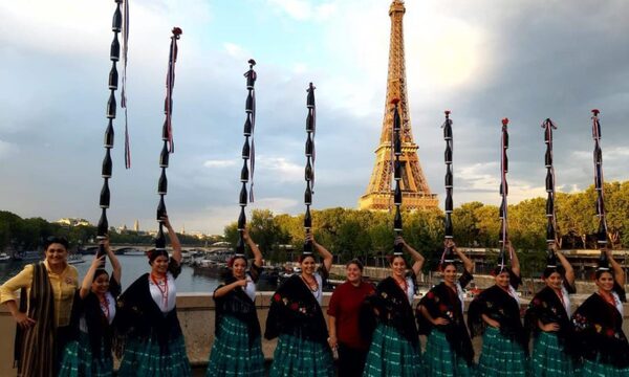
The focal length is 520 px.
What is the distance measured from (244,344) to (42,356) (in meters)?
2.09

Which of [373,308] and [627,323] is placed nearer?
[373,308]

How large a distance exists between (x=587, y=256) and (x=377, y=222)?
26.7 meters

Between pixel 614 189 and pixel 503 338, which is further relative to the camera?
pixel 614 189

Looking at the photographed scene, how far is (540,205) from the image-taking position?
187ft

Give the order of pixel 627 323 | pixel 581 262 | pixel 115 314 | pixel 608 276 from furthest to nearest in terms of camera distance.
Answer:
1. pixel 581 262
2. pixel 627 323
3. pixel 608 276
4. pixel 115 314

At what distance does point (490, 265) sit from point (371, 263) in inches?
893

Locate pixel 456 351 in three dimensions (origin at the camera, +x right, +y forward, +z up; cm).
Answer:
(178, 648, -204)

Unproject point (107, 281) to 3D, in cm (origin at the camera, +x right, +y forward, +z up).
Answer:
(-223, 558, -100)

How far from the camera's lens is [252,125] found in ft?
24.6

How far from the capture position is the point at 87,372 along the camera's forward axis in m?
5.31

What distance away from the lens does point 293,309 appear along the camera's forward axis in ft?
20.7

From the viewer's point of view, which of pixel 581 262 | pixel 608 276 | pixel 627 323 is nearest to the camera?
pixel 608 276

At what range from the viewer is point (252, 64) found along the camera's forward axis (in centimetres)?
751

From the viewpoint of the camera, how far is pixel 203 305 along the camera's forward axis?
7629 millimetres

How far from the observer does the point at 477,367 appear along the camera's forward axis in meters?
7.19

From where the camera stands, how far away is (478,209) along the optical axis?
216 feet

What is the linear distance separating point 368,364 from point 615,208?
49927 mm

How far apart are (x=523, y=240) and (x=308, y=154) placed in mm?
41785

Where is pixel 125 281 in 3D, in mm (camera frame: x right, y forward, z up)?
(-22288, 60969, -10928)

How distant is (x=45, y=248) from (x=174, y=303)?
147 cm

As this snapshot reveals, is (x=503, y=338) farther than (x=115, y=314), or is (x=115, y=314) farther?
(x=503, y=338)

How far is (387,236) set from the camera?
2148 inches
